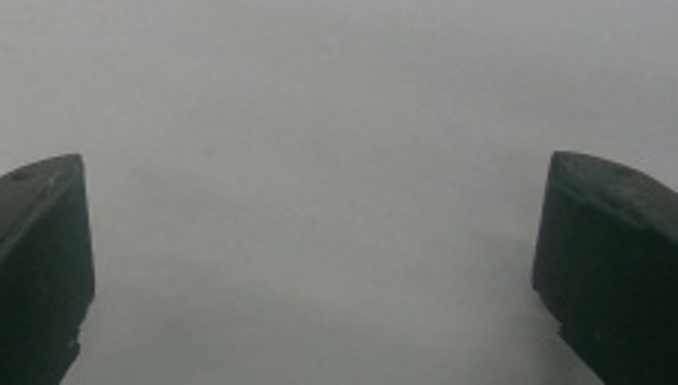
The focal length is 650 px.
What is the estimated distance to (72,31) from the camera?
0.484 feet

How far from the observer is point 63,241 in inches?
3.20

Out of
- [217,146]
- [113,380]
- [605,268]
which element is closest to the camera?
[605,268]

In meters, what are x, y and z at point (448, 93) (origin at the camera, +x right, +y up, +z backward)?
(0.023, 0.021, -0.140)

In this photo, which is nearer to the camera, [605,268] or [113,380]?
[605,268]

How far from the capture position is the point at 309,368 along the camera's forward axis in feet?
0.371

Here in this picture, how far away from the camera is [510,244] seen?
12.4 cm

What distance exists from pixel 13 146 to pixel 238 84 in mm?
51

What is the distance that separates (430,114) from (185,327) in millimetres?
66

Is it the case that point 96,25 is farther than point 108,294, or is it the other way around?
point 96,25

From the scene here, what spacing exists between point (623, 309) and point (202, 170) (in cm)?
8.1

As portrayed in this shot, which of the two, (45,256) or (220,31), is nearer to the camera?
(45,256)

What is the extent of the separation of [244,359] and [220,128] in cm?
4.9

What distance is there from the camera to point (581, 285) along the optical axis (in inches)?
3.62

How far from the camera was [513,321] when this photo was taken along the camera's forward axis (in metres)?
0.118

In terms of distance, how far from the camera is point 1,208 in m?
0.075

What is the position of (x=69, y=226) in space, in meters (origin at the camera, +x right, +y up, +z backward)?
(-0.036, -0.005, -0.083)

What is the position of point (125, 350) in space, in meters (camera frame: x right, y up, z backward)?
(-0.039, -0.029, -0.114)

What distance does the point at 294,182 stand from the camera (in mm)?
130

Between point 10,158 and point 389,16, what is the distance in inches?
3.53

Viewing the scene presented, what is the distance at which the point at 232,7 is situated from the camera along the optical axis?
15.0 cm

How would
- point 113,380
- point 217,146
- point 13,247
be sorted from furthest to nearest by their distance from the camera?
1. point 217,146
2. point 113,380
3. point 13,247
